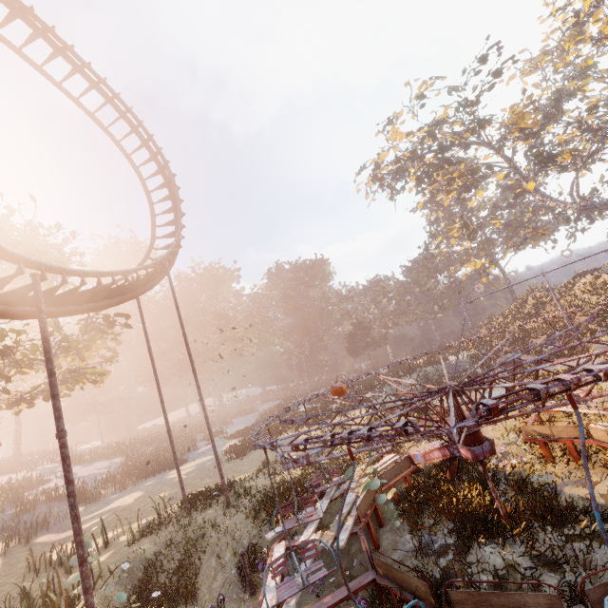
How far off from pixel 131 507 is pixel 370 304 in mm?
61316

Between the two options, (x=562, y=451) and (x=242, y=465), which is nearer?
(x=562, y=451)

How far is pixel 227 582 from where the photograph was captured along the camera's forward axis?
30.0 ft

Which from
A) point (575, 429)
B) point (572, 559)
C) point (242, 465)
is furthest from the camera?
point (242, 465)

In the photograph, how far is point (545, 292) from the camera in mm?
35344

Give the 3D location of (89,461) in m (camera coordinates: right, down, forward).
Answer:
(-25.30, 18.57, 35.91)

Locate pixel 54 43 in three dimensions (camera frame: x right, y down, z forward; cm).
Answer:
(-1200, -1255, 1463)

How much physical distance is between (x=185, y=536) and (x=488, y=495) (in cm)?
1093

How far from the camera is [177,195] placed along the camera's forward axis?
58.4 feet

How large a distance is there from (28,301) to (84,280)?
57.0 inches

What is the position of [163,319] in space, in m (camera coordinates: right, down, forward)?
(-28.98, 3.24, 62.88)

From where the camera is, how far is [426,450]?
37.1 ft

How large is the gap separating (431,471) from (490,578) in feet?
16.1

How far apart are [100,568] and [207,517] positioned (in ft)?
12.2

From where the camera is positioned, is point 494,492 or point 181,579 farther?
point 181,579

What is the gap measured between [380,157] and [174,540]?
3160cm

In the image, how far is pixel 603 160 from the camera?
22.6 metres

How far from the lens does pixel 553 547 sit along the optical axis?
6105 millimetres

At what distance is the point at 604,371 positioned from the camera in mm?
2947

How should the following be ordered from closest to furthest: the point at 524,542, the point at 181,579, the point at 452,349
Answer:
the point at 524,542 < the point at 181,579 < the point at 452,349

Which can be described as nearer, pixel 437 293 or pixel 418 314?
pixel 418 314

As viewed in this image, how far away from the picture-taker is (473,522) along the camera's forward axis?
748 centimetres

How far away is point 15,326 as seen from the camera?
142ft
